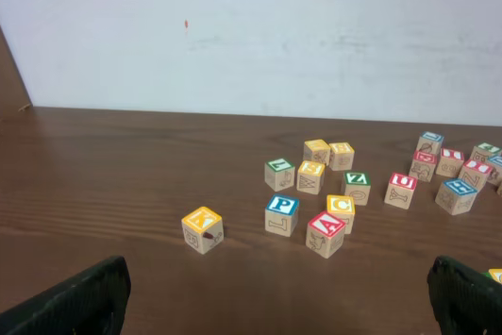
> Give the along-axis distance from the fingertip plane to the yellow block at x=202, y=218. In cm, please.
18.8 centimetres.
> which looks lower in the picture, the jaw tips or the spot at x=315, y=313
The spot at x=315, y=313.
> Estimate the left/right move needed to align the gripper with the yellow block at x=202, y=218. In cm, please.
7.6 centimetres to the left.
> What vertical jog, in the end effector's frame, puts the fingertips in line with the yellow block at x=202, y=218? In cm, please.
11.5 centimetres down.
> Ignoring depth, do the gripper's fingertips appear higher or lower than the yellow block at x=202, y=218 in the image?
Lower.
